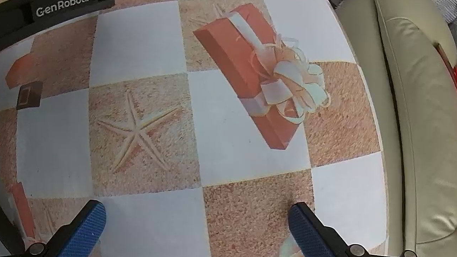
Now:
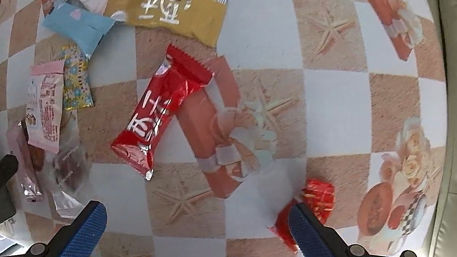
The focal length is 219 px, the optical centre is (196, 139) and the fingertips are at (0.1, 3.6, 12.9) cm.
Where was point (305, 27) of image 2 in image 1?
[99, 136]
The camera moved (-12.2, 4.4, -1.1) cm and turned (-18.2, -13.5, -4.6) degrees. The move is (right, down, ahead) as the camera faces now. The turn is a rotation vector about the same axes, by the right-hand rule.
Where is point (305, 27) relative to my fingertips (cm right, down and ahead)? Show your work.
Same point in image 1: (99, 136)
Lens distortion: too large to triangulate
Depth: about 15.2 cm
Right of the camera: about 9.4 cm
Down from the camera: about -9.7 cm
Offset = (right, down, depth) - fingertips = (9.4, -9.7, 15.2) - (0.1, 3.6, 12.9) = (9.3, -13.3, 2.3) cm
Between the fingers? no
